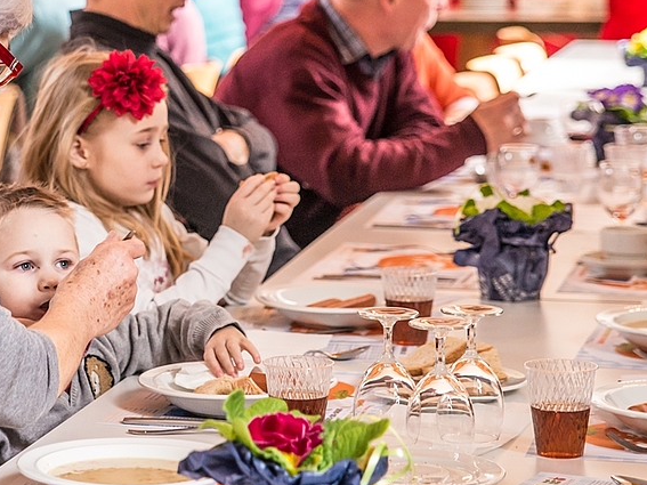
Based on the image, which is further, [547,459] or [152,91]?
[152,91]

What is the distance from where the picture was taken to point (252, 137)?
626 cm

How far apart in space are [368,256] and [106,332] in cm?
166

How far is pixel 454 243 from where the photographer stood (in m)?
5.21

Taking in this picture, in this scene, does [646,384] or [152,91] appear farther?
[152,91]

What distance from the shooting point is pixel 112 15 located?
5.92 meters

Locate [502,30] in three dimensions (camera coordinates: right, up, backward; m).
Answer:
(1.13, 1.33, -15.89)

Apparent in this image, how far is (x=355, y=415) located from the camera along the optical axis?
273 centimetres

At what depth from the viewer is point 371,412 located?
281 cm

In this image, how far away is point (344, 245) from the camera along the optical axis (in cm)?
518

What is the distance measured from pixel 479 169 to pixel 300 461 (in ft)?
15.9

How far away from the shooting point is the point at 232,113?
6.38 meters

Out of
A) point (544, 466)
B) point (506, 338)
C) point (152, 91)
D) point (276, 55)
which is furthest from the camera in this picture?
point (276, 55)

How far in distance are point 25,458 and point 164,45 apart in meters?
6.72

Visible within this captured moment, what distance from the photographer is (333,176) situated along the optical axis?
258 inches

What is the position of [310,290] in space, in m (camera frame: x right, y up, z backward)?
(-0.02, -0.08, -4.28)

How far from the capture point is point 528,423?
3.12 metres

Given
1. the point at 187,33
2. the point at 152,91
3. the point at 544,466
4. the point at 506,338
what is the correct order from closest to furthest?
the point at 544,466 < the point at 506,338 < the point at 152,91 < the point at 187,33

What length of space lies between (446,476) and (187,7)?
7.01m

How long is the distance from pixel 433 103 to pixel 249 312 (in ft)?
10.7

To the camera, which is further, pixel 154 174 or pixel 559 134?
pixel 559 134

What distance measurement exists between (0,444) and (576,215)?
2.59m

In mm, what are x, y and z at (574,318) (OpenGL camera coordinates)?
(407, -124, -4115)
